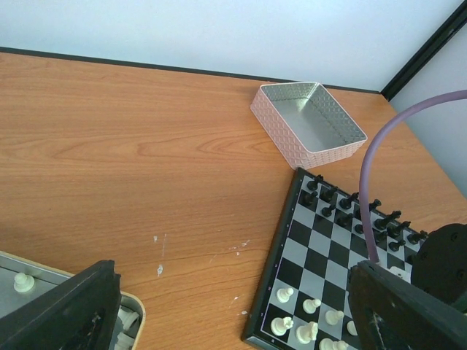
To line up on the cream-white pawn located at (x=279, y=324), the camera view shows the gripper should go down.
The side-to-side move that centers the gripper on the black chessmen located at (x=380, y=222) is 23.5 centimetres to the right.
The axial distance from the jaws to the board located at (x=314, y=253) is 23.9 centimetres.
The remaining forward travel before the fingers are even with the cream-white pawn located at (x=279, y=324) is 14.2 centimetres.
